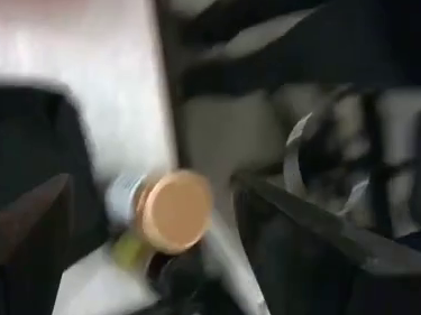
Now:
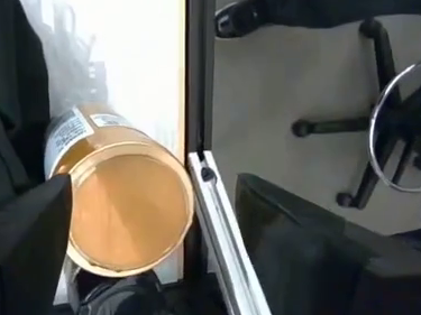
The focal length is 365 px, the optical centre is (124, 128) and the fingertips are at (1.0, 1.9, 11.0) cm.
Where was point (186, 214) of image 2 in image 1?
[211, 208]
